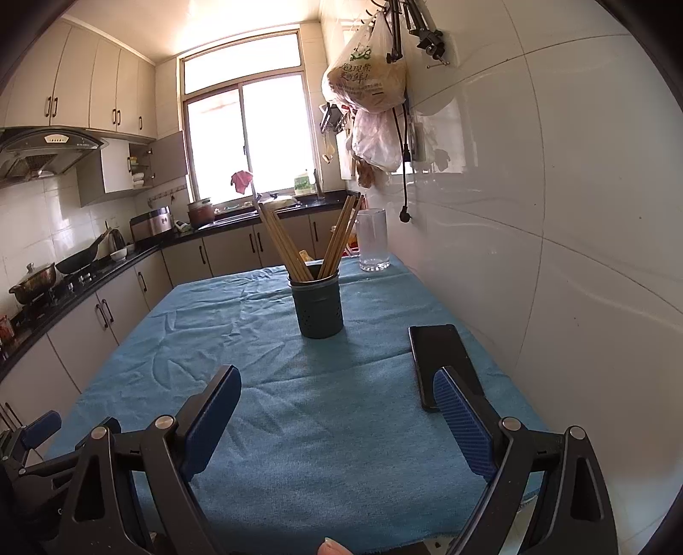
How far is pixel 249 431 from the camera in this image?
256mm

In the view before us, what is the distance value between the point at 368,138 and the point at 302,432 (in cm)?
86.3

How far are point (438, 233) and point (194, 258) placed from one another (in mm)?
1578

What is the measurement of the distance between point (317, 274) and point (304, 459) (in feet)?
0.97

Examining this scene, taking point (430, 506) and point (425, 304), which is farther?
point (425, 304)

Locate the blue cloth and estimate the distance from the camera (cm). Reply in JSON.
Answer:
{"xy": [265, 384], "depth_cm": 33.0}

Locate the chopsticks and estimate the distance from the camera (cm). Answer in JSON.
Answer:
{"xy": [282, 241], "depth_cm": 41.6}

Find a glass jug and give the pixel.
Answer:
(372,239)

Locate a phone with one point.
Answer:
(444, 363)

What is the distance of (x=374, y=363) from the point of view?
34.5 cm

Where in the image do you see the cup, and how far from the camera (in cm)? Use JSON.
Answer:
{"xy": [317, 305], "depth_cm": 39.3}

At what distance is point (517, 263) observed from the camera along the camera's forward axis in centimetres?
37.6

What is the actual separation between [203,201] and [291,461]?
205.9 centimetres

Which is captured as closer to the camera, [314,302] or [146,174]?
[314,302]

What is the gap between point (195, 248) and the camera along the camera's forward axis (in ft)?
5.19

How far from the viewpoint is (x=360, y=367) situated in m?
0.34

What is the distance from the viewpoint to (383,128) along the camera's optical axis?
2.437ft

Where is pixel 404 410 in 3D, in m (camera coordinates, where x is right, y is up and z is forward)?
(0.075, -0.128, 0.264)

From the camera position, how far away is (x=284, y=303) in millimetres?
548

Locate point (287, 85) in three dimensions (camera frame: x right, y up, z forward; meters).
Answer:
(-0.428, 1.823, 1.704)

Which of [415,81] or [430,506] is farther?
[415,81]

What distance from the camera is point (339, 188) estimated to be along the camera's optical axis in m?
2.01
